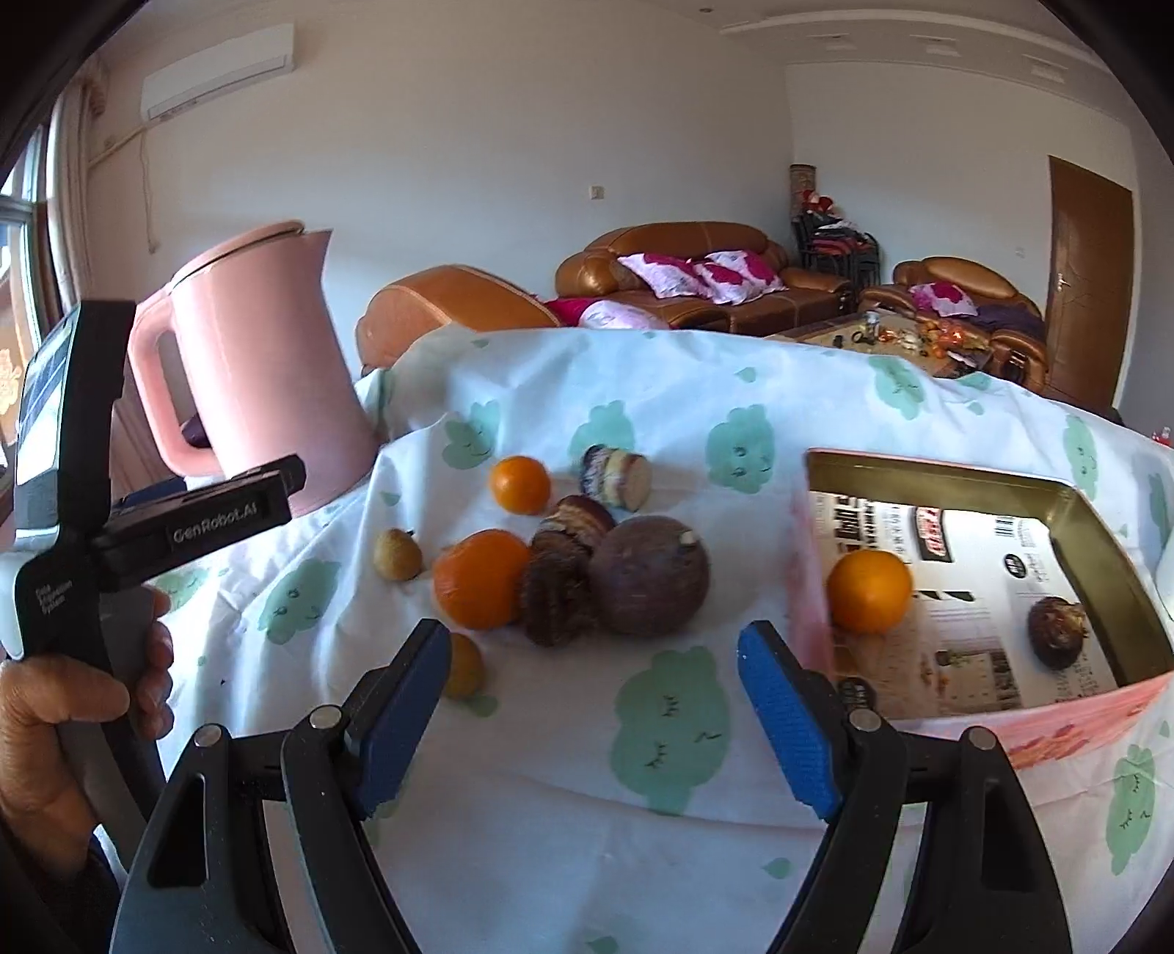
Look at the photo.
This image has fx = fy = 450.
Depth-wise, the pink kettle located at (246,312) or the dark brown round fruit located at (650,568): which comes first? The dark brown round fruit
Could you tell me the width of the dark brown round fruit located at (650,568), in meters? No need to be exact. Approx. 0.05 meters
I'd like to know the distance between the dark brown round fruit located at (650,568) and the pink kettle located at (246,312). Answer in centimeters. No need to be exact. Approx. 30 centimeters
